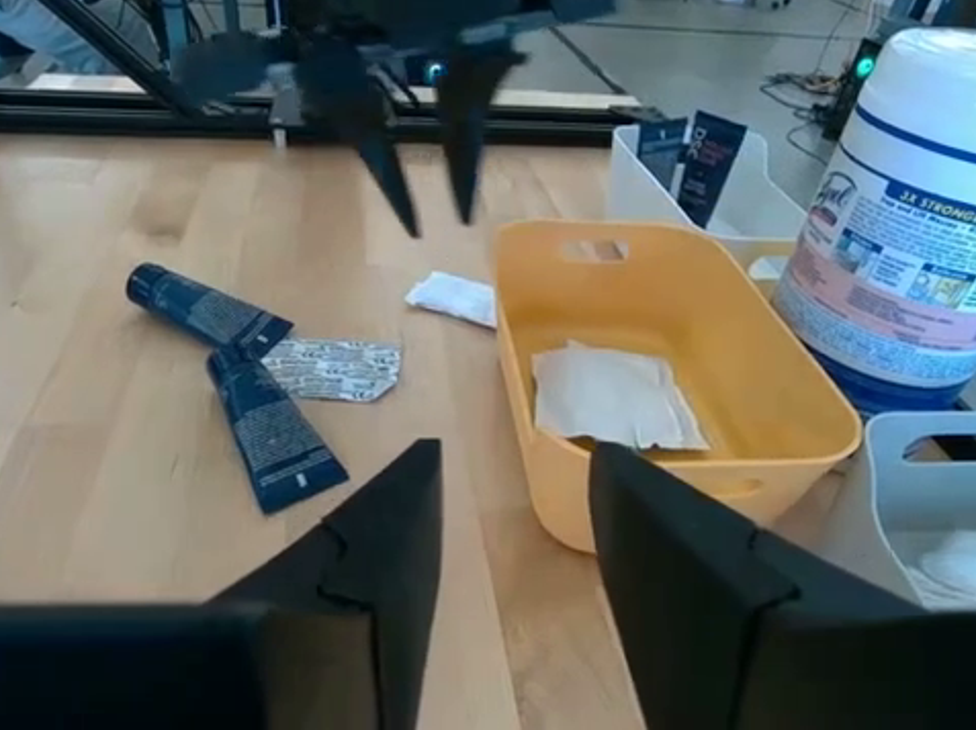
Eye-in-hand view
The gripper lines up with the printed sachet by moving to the left.
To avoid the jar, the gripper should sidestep left.
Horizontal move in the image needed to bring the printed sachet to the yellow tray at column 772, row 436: right.
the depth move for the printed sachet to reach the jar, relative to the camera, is closer
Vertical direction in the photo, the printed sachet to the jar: up.
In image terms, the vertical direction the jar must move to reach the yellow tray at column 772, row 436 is down.
